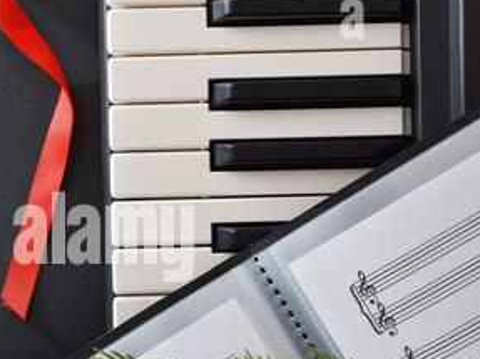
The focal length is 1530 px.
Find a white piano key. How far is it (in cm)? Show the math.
Pixel: (231, 37)
Edge pixels: (107, 30), (402, 40)
Apparent size = sqrt((402 - 107)**2 + (40 - 30)**2) = 295 px
Real size ~ 14.8 cm
Distance = focal length * real size / apparent size = 1530 * 14.8 / 295 = 76.8 cm
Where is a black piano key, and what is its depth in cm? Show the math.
Pixel: (303, 152)
Edge pixels: (211, 157), (410, 142)
Apparent size = sqrt((410 - 211)**2 + (157 - 142)**2) = 200 px
Real size ~ 10.0 cm
Distance = focal length * real size / apparent size = 1530 * 10.0 / 200 = 76.5 cm
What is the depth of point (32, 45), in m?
0.81
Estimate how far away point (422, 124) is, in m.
0.77
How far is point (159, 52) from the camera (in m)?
0.77
